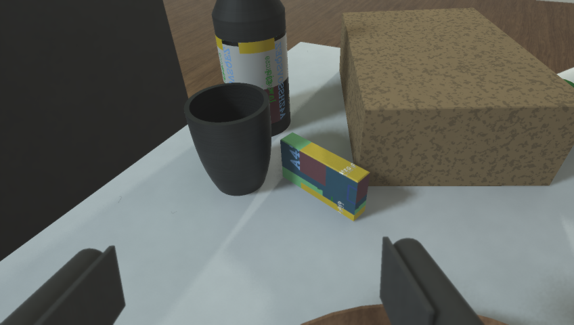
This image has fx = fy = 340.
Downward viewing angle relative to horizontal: 39 deg
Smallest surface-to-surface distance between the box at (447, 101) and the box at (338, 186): 2.0 cm
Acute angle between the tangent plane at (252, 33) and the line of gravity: 0 deg
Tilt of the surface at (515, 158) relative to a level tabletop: 90 deg
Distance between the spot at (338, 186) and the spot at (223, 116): 12.3 cm
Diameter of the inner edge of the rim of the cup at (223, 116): 5.9 cm
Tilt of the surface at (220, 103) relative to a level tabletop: 89 deg
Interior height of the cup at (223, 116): 7.9 cm
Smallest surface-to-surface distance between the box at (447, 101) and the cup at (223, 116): 7.3 cm
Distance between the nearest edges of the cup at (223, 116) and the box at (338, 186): 0.7 cm
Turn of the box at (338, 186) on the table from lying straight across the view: 45 deg
